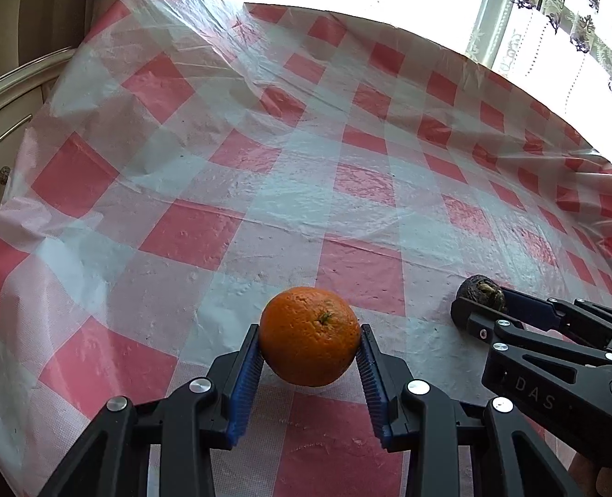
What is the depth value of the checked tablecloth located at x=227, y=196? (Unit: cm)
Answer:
20.8
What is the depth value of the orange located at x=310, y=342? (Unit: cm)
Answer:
9.6
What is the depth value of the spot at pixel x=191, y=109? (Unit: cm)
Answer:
23.1
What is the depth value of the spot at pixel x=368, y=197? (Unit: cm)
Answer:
24.0
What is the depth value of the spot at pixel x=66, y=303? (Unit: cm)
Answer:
10.6
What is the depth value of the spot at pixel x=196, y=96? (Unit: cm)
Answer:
23.3
